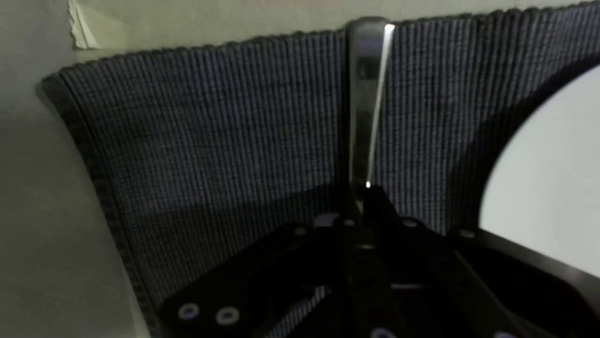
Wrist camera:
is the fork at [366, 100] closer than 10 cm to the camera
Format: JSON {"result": false}
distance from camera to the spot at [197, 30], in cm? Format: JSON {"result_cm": 15.1}
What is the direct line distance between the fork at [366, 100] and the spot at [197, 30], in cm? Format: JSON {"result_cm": 8.1}
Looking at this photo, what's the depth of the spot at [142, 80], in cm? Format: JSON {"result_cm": 15.8}
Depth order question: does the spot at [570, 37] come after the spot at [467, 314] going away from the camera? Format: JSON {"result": true}
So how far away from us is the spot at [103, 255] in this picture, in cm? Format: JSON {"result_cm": 20.0}
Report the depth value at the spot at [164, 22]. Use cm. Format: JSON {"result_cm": 15.1}
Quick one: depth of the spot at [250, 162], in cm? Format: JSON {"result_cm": 16.9}
